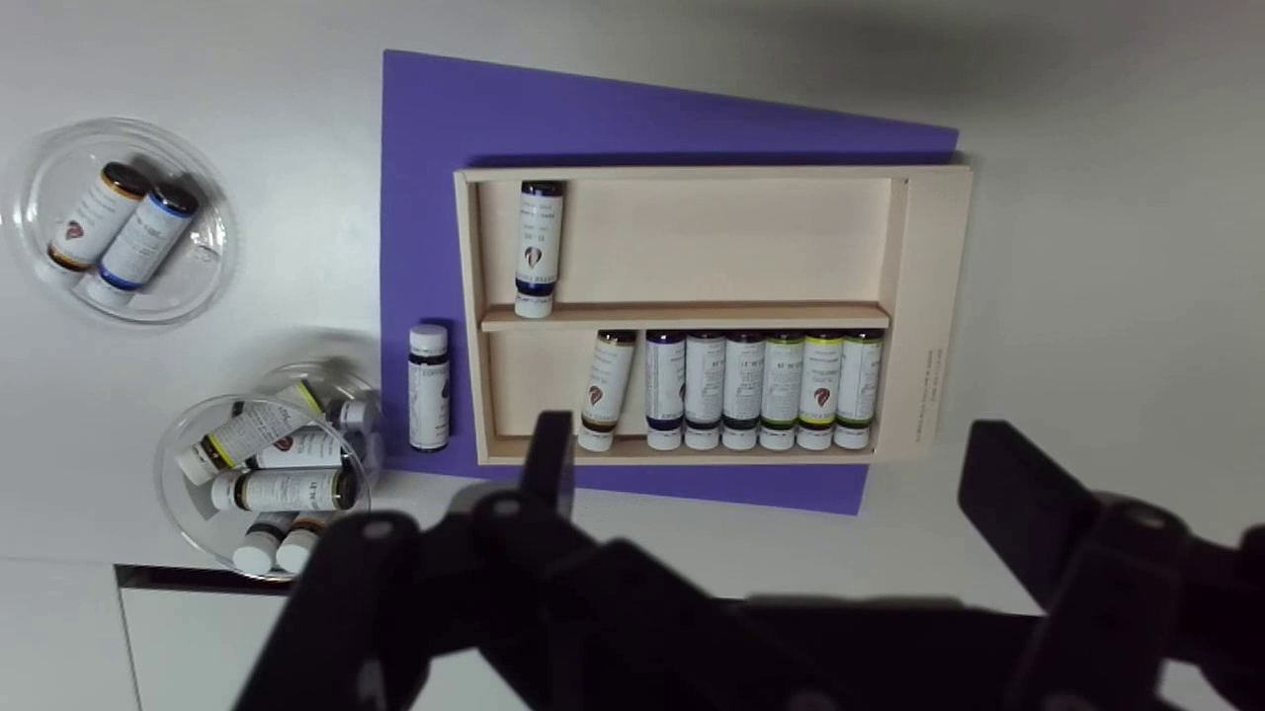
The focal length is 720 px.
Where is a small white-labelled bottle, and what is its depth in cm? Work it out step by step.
Pixel: (428, 337)
Opposite edges: (429, 324), (429, 452)
Apparent size = 452 - 324 = 128 px
Real size ~ 8.1 cm
Distance from the camera = focal length * real size / apparent size = 720 * 8.1 / 128 = 45.6 cm
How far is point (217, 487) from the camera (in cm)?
41.8
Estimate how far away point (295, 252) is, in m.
0.43
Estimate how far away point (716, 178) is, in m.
0.42
